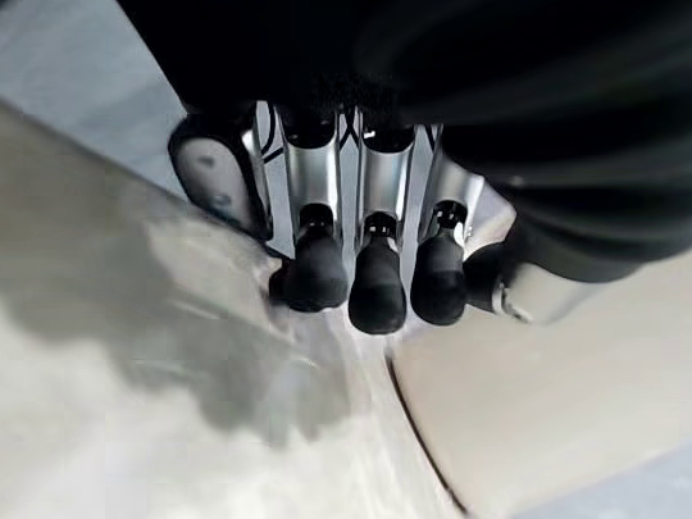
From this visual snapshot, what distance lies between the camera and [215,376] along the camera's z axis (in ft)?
0.241

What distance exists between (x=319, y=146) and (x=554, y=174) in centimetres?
7.8

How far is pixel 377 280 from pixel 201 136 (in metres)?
0.062

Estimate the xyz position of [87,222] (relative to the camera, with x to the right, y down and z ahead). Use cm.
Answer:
(-4.2, -0.6, 6.7)

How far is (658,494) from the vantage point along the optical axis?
0.955ft

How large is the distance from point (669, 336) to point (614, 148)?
119 mm

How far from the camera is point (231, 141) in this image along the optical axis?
9.7 centimetres

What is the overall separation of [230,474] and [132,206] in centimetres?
5.3

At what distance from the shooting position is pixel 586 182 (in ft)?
0.207

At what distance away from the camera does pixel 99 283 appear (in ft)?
0.202

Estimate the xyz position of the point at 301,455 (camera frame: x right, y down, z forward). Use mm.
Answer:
(-9, 42, 83)

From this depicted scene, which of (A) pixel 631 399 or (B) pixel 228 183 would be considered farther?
(A) pixel 631 399

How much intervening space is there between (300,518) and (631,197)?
8.0 centimetres

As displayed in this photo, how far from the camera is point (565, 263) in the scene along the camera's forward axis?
0.287 ft

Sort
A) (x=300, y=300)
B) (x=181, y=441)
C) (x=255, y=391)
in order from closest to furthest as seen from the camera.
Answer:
(x=181, y=441)
(x=255, y=391)
(x=300, y=300)

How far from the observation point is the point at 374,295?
0.121 m

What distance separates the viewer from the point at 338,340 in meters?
0.139

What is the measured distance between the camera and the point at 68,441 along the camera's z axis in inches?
1.79

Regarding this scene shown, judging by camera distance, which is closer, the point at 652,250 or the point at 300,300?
the point at 652,250

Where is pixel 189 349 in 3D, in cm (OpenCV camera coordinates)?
(-2.8, 1.6, 7.1)

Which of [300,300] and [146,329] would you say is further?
[300,300]

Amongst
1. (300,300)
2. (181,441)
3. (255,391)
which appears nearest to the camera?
(181,441)
